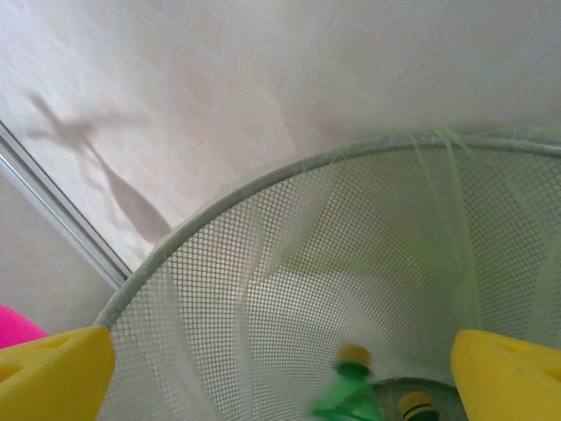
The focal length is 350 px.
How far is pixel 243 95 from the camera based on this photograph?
24.4 centimetres

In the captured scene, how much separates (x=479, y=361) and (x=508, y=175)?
0.110m

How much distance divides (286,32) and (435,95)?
91 mm

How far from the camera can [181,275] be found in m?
0.202

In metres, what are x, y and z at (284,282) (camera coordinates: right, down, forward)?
(0.003, 0.050, 0.247)

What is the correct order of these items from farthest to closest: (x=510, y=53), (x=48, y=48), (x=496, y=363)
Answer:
(x=48, y=48) > (x=510, y=53) > (x=496, y=363)

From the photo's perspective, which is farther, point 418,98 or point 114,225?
point 114,225

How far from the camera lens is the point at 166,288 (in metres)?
0.197

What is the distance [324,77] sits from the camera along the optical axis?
0.678 ft

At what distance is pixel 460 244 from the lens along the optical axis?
0.195m

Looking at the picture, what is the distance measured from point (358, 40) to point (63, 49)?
26.9cm

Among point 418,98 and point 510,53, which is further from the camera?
point 418,98

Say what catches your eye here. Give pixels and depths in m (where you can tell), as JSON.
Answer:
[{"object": "blurred green bottle", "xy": [351, 395]}, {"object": "bin", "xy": [263, 184], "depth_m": 0.207}]

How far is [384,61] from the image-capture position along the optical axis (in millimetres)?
185

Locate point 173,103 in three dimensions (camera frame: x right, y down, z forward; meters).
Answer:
(-0.089, -0.091, 0.284)

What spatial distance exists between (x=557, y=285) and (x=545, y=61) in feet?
0.337

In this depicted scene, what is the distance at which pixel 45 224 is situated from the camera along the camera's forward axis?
58.6cm

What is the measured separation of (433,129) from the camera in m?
0.197
